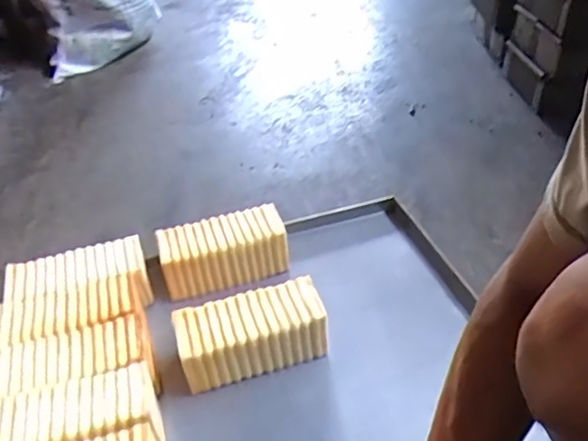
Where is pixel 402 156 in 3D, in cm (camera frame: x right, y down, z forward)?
(21.8, -12.8, 111.6)

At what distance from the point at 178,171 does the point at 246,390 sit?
620 millimetres

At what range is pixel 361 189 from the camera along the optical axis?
40.31 inches

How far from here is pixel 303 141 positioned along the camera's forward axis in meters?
1.215

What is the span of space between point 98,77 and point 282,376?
104.7cm

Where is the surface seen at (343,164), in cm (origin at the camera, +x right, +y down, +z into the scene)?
(10.1, -11.5, 113.2)

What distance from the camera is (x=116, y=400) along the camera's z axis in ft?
2.069

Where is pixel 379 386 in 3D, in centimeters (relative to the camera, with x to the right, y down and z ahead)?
(11.1, 21.5, 71.9)

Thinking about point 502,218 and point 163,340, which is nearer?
point 163,340

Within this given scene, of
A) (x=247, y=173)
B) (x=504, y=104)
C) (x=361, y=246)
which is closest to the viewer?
(x=361, y=246)

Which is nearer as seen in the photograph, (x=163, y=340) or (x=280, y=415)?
(x=280, y=415)

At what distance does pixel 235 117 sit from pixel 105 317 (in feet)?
2.224

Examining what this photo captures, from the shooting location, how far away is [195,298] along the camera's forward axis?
0.854 m

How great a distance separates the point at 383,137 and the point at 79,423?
2.718 feet

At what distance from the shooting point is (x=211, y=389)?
2.365ft

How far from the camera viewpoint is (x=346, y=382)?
724 mm

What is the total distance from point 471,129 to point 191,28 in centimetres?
96.8

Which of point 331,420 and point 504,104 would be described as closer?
point 331,420

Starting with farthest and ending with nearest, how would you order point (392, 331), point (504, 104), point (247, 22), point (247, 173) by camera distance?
1. point (247, 22)
2. point (504, 104)
3. point (247, 173)
4. point (392, 331)

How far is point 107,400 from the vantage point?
0.631 m

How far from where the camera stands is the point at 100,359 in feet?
2.293

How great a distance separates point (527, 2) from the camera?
1216 mm

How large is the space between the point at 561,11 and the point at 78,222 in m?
1.111
